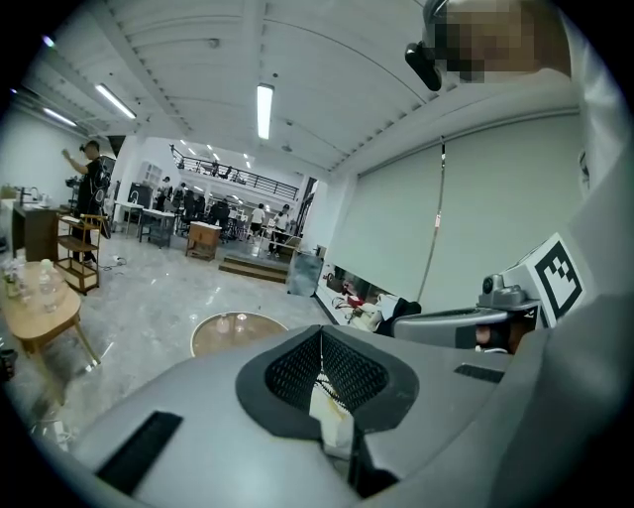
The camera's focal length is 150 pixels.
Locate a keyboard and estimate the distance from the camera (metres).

This photo doesn't show any keyboard.

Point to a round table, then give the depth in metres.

x=238, y=333, 0.86 m

